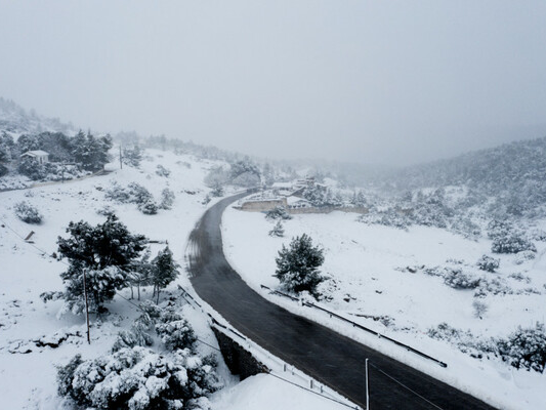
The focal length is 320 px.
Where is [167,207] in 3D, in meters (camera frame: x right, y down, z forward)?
(-19.87, 0.50, 60.06)

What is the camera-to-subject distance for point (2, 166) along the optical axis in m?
52.7

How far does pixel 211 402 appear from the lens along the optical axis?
17797 mm

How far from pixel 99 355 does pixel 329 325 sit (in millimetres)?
15425

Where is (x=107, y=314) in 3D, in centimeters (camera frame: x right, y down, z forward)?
(-1309, 862, 2523)

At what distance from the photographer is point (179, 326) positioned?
2100cm

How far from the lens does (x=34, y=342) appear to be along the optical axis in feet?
69.6

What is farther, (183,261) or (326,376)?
(183,261)

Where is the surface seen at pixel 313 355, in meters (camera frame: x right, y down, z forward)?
(2.51, 9.15, 19.24)

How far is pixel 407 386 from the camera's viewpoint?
16248mm

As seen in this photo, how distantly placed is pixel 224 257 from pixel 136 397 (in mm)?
24591

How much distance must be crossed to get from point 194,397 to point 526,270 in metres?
45.2

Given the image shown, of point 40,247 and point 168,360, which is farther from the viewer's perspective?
point 40,247

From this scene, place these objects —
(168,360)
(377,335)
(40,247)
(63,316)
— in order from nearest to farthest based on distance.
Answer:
(168,360), (377,335), (63,316), (40,247)

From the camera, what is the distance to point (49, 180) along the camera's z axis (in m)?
57.2

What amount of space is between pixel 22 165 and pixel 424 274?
67778 mm

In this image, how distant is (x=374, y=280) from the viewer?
35450 mm

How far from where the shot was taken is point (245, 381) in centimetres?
1867

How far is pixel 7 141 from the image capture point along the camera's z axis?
2609 inches

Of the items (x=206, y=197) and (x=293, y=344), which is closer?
(x=293, y=344)

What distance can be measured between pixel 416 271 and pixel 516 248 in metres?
24.4

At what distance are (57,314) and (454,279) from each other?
126 ft

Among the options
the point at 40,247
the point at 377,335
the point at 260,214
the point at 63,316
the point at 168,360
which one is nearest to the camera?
the point at 168,360
